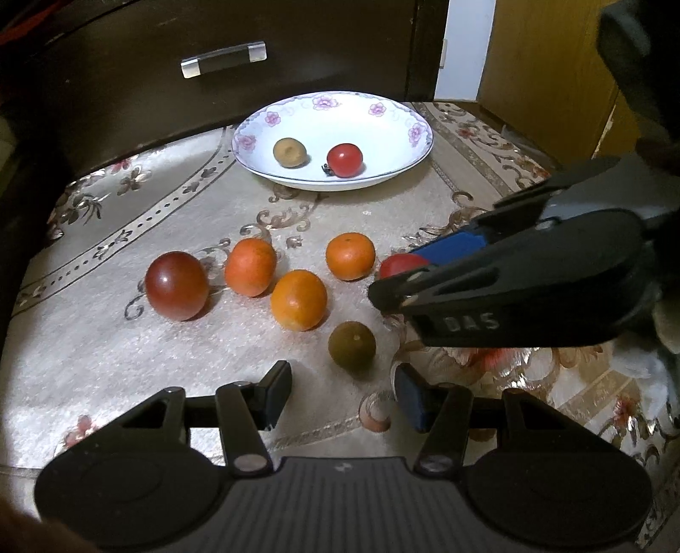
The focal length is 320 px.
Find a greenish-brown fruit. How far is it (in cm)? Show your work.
Position in the image: (352, 347)
Edges: (333, 331), (373, 362)
Size in pixels = sqrt((373 - 333)**2 + (362 - 331)**2) = 51 px
Actual size ~ 2.6 cm
Depth = focal length * actual size / size in pixels = 320 * 2.6 / 51 = 16.3 cm
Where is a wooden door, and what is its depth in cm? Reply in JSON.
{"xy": [552, 64], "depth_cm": 47.3}
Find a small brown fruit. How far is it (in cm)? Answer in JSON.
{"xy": [290, 152], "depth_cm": 24.7}
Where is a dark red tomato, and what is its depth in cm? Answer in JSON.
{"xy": [176, 286], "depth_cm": 15.9}
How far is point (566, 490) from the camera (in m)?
0.040
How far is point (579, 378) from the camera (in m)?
0.154
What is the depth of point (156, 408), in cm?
7.7
